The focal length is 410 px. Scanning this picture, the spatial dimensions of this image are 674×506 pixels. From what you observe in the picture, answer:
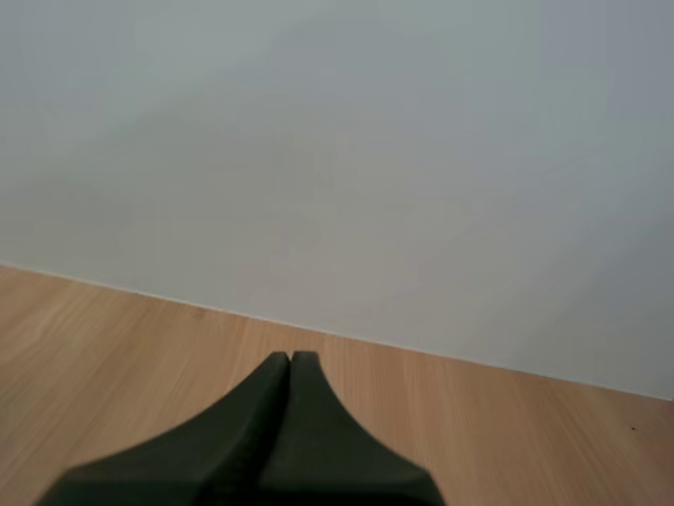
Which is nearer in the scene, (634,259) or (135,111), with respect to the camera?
(135,111)

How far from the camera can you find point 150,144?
0.34m

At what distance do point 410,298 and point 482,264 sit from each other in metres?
0.08

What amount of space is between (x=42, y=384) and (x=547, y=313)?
44.6 centimetres

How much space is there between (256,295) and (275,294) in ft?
0.06

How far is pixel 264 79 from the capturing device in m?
0.31

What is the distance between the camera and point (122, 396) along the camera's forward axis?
0.31 metres

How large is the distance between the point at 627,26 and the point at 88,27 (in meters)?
0.39

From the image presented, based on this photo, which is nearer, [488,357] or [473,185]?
[473,185]

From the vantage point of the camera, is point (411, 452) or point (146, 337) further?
point (146, 337)

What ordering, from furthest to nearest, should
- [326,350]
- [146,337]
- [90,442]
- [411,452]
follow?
[326,350] → [146,337] → [411,452] → [90,442]

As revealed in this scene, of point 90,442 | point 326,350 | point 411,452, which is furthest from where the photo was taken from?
point 326,350

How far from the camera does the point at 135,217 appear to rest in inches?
14.86

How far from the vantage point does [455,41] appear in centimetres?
29.4

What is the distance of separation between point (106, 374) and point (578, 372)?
46.6 cm

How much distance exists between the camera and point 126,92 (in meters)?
0.32

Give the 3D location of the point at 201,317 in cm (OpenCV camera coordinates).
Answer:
(-13.8, 6.0, 40.7)

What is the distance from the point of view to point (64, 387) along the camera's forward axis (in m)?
0.31

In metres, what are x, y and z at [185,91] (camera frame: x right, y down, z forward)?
(-0.121, -0.131, 0.320)

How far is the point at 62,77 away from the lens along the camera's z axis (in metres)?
0.32

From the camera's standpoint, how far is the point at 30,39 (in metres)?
0.31

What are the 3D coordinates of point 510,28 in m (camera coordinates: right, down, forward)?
(0.122, -0.163, 0.288)

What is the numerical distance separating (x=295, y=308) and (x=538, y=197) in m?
0.25
